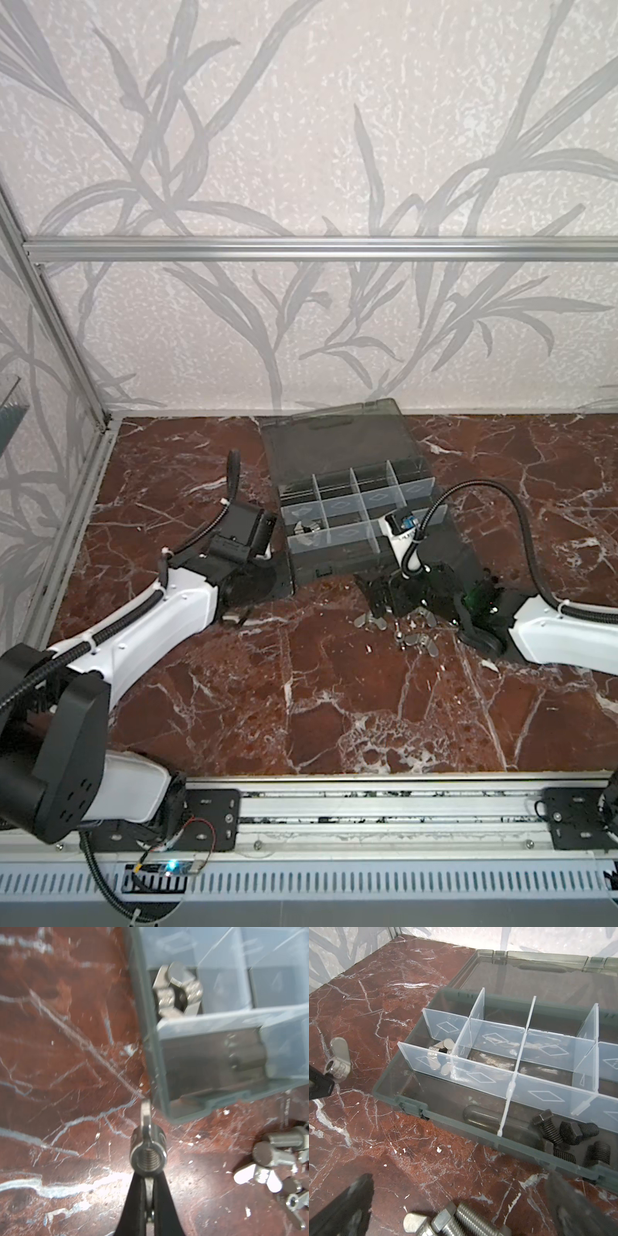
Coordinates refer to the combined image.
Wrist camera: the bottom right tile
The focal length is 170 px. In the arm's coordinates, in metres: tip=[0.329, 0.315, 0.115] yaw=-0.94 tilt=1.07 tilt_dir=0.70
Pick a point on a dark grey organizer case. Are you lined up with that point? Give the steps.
Dark grey organizer case: at (388, 1090)
Where the gripper would land if it went straight down: (468, 1194)
Offset right in the picture ≈ -0.096 m
Offset up in the picture ≈ 0.107 m
Picture right, in the arm's axes = (cos(yaw), sin(yaw)) = (cos(-0.94), sin(-0.94)) = (0.590, -0.808)
Picture up, in the arm's axes = (-sin(yaw), cos(yaw)) = (0.808, 0.590)
Move = offset right * picture right + offset up * picture up = -0.096 * (0.590, -0.808) + 0.107 * (0.808, 0.590) = (0.030, 0.141) m
Target = tip + move = (0.329, 0.315) + (0.030, 0.141) = (0.359, 0.456) m
Distance to move = sqrt(0.030^2 + 0.141^2) = 0.144 m
Lined up (within 0.02 m)? 0.144 >= 0.02, so no
